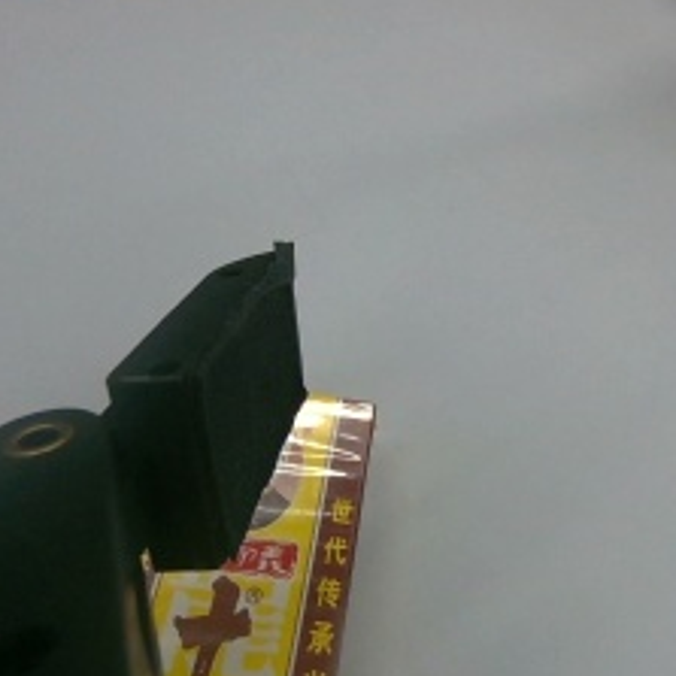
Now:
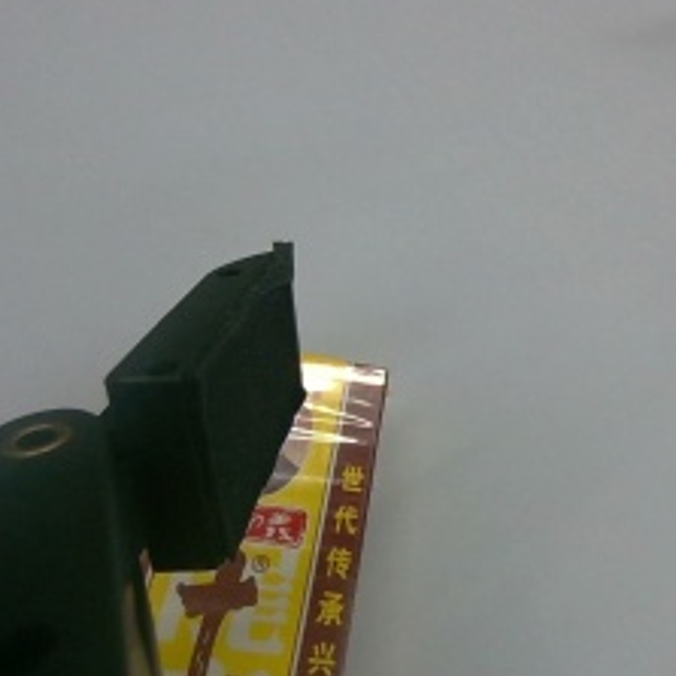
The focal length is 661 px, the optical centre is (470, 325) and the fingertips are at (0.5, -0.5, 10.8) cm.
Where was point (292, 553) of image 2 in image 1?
[284, 584]
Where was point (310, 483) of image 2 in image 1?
[301, 516]
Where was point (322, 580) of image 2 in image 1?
[313, 610]
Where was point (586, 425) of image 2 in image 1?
[577, 448]
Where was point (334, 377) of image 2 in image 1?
[324, 413]
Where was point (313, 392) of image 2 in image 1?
[303, 428]
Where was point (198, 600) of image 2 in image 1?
[194, 632]
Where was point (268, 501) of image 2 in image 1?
[261, 534]
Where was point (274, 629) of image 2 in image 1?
[266, 658]
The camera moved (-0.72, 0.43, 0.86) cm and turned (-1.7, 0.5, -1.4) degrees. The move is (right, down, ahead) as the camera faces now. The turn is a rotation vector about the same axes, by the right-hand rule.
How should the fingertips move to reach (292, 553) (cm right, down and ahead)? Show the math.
Same point in image 1: (284, 584)
Lens distortion: small, but there's too little parallax to triangulate reliably
Depth by eye ≈ 15.7 cm
Right of the camera = (x − centre x) × depth / focal length = (292 − 470) × 15.7 / 661 = -4.2 cm
Down from the camera = (y − centre y) × depth / focal length = (553 − 325) × 15.7 / 661 = 5.4 cm
From the fingertips = (right, down, depth) − fingertips = (-4.2, 5.4, 15.7) − (0.5, -0.5, 10.8) = (-4.7, 5.9, 4.9) cm
Between the fingers? no
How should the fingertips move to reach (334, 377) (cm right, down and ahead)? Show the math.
Same point in image 1: (324, 413)
Lens distortion: small, but there's too little parallax to triangulate reliably
Depth by eye ≈ 18.5 cm
Right of the camera = (x − centre x) × depth / focal length = (334 − 470) × 18.5 / 661 = -3.8 cm
Down from the camera = (y − centre y) × depth / focal length = (377 − 325) × 18.5 / 661 = 1.5 cm
From the fingertips = (right, down, depth) − fingertips = (-3.8, 1.5, 18.5) − (0.5, -0.5, 10.8) = (-4.3, 2.0, 7.7) cm
Between the fingers? no
